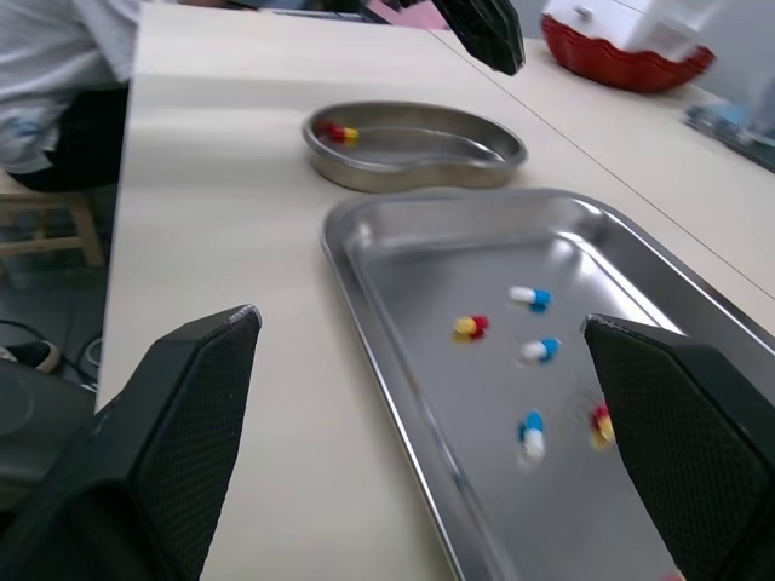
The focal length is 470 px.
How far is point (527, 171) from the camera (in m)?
0.398
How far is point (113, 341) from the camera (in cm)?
20.4
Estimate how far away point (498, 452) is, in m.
0.190
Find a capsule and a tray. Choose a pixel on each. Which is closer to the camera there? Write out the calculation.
Capsule: pixel (541, 350), depth ≈ 23.2 cm
Tray: pixel (413, 145), depth ≈ 39.6 cm
Compare the depths: 23.2 < 39.6
Closer to the camera: capsule
